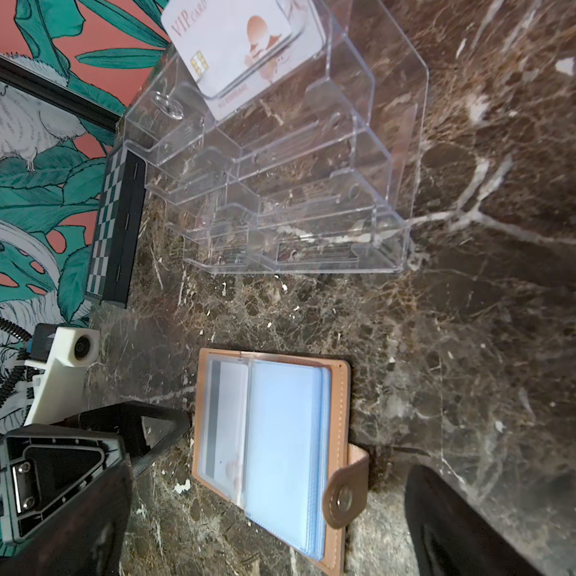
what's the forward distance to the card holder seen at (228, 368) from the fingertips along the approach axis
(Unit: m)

0.146

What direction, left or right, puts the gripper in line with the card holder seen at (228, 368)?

left

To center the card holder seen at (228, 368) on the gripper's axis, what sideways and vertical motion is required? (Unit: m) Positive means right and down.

[-0.027, 0.076]

